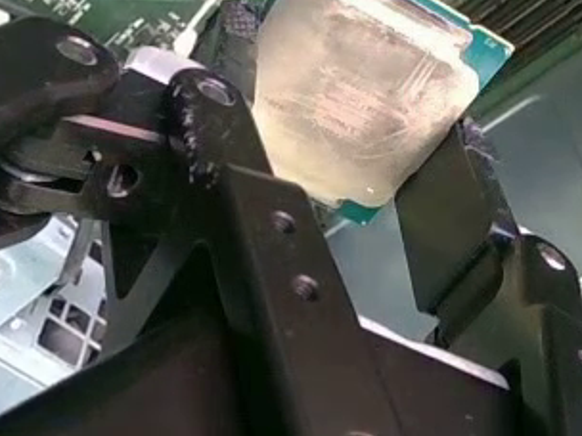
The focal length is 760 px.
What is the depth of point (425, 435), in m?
0.079
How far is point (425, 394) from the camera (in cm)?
8.4
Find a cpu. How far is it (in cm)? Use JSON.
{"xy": [364, 92], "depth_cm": 14.4}
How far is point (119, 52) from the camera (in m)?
0.303
